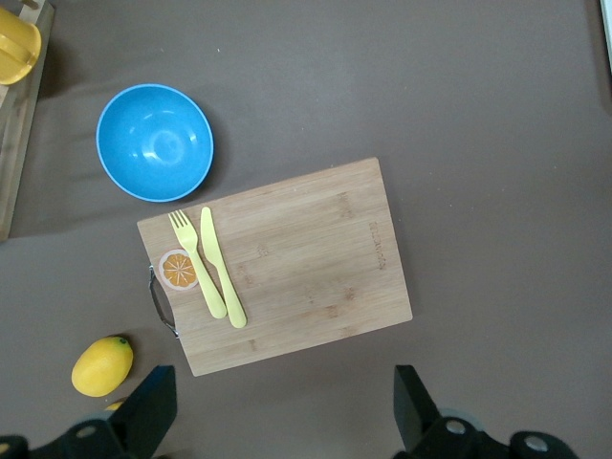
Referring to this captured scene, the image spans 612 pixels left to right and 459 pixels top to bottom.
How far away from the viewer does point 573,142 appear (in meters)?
0.505

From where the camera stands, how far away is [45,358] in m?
0.530

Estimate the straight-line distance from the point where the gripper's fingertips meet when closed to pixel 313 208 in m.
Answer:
0.341

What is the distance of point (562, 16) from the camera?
474 mm

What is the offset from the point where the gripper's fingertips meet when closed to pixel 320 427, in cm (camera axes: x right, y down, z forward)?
(2.8, 23.9, 40.6)

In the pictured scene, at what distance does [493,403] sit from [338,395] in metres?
0.246

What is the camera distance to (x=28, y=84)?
1.456 feet

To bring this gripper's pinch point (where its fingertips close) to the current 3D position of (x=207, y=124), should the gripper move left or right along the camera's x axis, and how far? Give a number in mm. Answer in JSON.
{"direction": "left", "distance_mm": 109}

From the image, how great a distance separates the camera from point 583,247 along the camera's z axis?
53.4 centimetres

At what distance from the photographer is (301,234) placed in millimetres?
498

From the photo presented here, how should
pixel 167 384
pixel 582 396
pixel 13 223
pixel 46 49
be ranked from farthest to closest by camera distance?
pixel 582 396
pixel 13 223
pixel 46 49
pixel 167 384

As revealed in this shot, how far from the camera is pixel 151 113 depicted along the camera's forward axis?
45.4 centimetres

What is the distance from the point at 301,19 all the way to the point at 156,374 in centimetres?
45.7

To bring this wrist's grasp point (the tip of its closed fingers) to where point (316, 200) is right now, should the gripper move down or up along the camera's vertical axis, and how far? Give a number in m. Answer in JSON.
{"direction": "up", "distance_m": 0.106}

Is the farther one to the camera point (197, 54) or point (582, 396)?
point (582, 396)

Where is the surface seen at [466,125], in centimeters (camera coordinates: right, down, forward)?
(21.0, -14.4, 49.4)

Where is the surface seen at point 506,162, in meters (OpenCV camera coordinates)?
(0.271, -0.098, 0.506)

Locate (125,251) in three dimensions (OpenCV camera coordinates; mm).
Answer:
(-251, 25, 505)

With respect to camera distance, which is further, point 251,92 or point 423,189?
point 423,189

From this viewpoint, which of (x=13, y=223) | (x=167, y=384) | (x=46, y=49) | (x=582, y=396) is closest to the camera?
(x=167, y=384)

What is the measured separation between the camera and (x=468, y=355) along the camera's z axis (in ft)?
1.829

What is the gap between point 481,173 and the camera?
507mm

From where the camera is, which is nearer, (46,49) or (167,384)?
(167,384)

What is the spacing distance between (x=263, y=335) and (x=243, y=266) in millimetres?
105

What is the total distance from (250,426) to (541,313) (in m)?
0.473

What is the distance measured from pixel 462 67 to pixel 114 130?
0.444m

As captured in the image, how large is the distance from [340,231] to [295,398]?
26.6 centimetres
